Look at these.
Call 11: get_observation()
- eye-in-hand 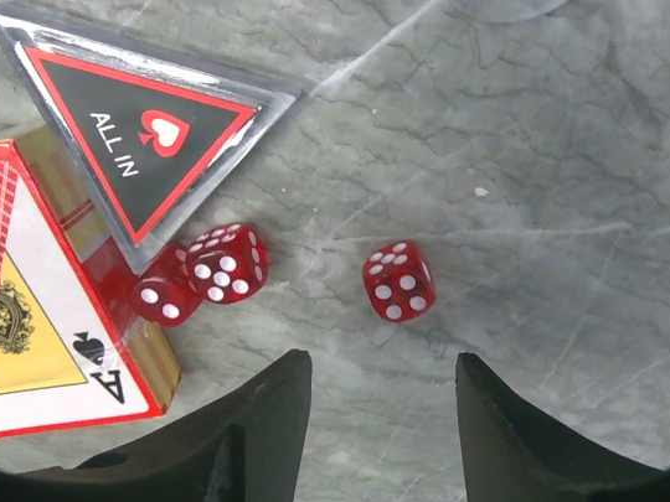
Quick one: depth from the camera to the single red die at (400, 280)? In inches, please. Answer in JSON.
{"result_in": 6.0}
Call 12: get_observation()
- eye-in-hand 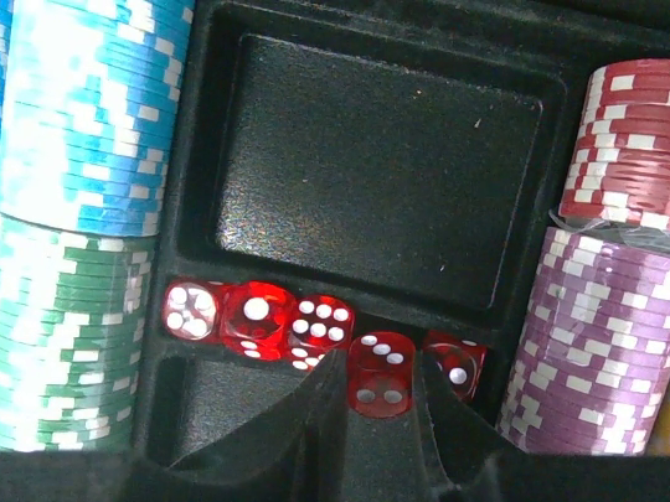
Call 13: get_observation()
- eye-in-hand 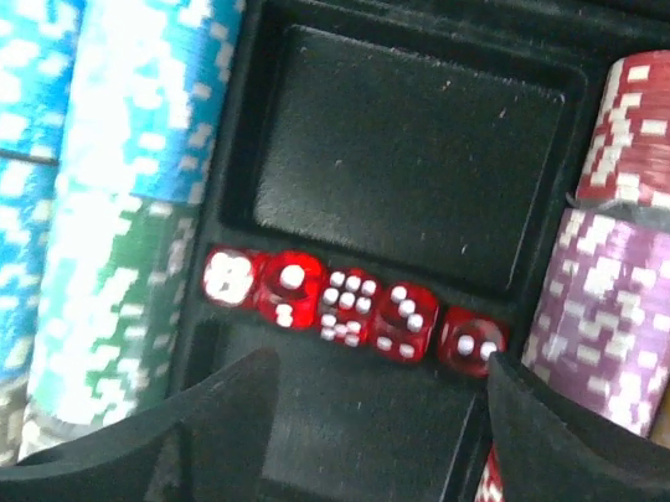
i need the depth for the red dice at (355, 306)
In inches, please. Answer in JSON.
{"result_in": 6.5}
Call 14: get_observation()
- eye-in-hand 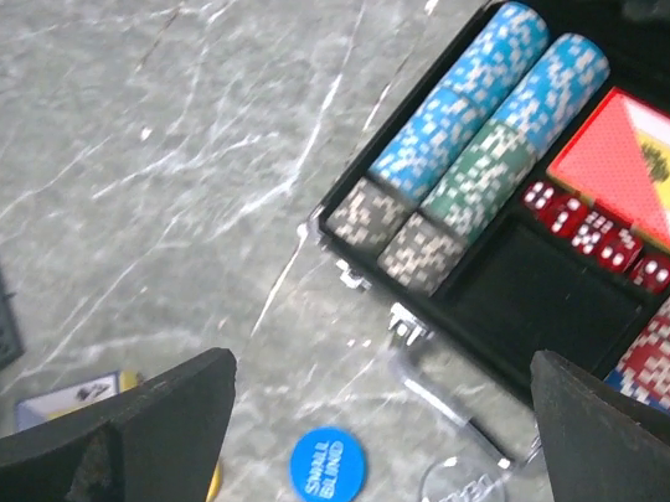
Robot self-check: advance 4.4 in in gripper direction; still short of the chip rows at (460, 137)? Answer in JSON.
{"result": true}
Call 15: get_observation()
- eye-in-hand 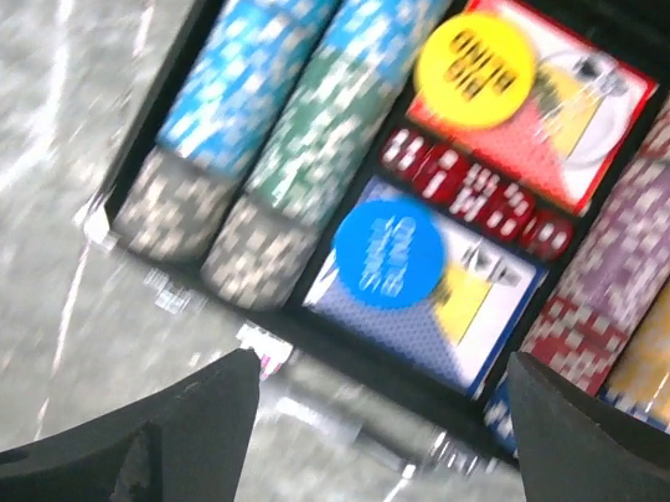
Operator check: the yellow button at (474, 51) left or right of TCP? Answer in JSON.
{"result": "right"}
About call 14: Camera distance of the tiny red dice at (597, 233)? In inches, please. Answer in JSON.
{"result_in": 12.0}
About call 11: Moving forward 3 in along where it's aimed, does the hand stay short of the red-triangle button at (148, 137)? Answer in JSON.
{"result": false}
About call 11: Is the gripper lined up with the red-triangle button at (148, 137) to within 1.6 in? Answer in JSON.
{"result": false}
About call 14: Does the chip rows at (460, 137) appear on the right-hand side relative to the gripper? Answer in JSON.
{"result": true}
